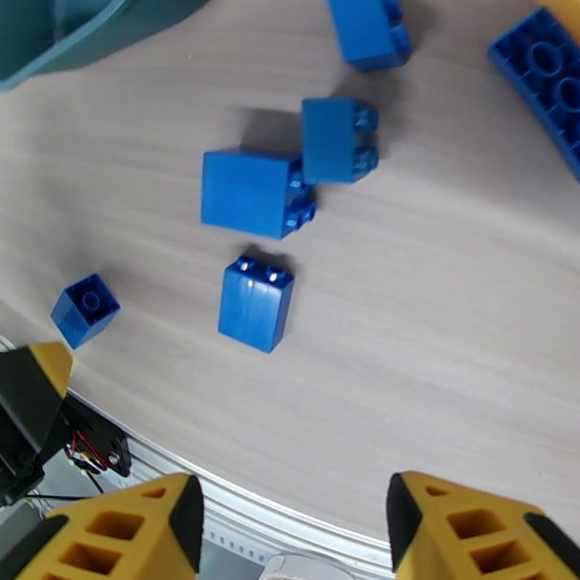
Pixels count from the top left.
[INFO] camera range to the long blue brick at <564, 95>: 10.7 centimeters
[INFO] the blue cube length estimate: 4.9 centimeters
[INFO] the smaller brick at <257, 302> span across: 3.3 centimeters
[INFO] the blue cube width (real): 3.3 centimeters
